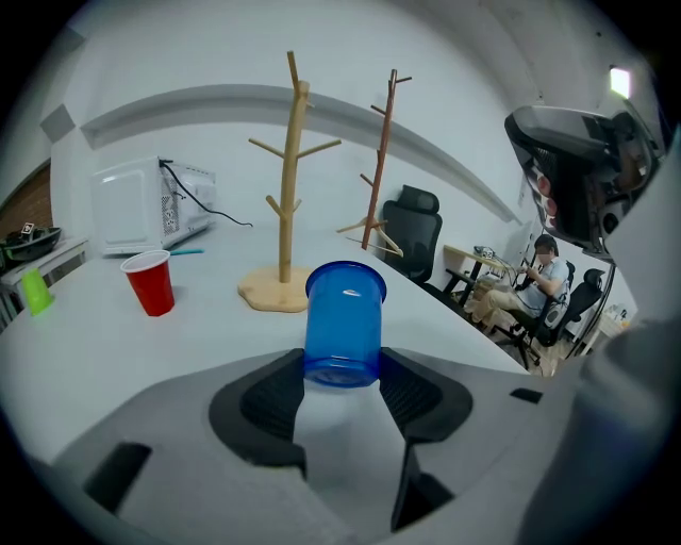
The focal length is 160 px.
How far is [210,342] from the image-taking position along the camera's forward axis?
0.476 feet

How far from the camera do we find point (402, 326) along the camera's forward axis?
0.744ft

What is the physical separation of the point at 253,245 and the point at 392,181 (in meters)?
1.04

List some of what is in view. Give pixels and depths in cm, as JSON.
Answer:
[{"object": "blue cup", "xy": [344, 326], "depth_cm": 9.2}]

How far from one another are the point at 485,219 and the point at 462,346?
2.39m

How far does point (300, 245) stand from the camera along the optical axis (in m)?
0.55

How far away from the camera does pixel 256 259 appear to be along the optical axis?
38.1cm

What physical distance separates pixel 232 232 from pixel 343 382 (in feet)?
2.33

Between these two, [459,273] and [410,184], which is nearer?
[459,273]

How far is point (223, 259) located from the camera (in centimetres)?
35.0

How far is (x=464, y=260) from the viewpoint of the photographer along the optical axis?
177.8 centimetres

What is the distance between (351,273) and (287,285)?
190mm

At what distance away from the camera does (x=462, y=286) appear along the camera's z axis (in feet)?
6.81

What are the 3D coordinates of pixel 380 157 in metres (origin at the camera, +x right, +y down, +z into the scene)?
(0.195, -0.557, 0.677)

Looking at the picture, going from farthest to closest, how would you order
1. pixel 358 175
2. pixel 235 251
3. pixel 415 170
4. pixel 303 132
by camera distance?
pixel 415 170 → pixel 358 175 → pixel 303 132 → pixel 235 251

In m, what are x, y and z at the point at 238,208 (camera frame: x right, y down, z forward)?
(-0.584, -0.362, 0.800)

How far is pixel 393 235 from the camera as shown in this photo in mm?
1109

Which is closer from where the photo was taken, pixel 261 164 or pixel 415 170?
pixel 261 164
